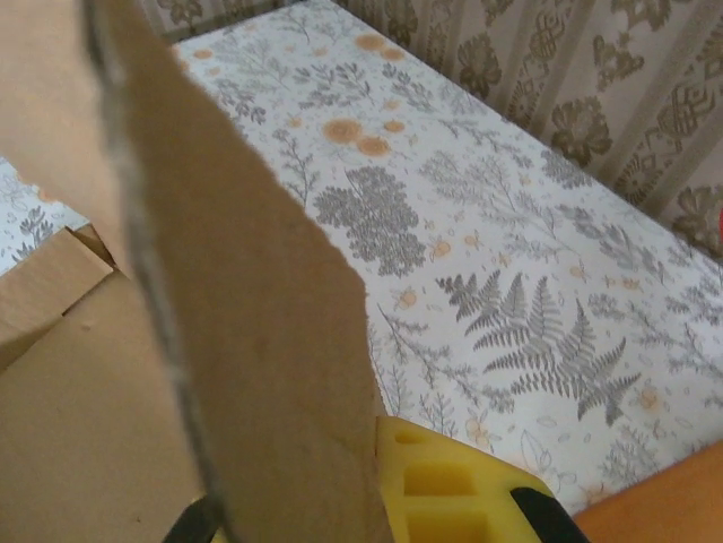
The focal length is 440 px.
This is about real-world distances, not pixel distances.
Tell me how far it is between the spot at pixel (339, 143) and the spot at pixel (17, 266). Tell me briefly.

Around 29.2 cm.

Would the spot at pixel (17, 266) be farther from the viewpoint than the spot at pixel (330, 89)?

no

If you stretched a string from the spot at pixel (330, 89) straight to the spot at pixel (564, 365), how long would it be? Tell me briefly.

It's about 38.2 cm.

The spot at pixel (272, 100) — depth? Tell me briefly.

About 49.6 cm from the camera.

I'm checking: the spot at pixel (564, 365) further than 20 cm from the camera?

yes

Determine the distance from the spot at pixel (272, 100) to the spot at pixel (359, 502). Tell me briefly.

I get 50.0 cm.

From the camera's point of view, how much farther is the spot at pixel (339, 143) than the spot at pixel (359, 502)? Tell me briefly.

Roughly 39.2 cm.

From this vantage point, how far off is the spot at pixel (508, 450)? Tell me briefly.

Somewhere near 28.1 cm.

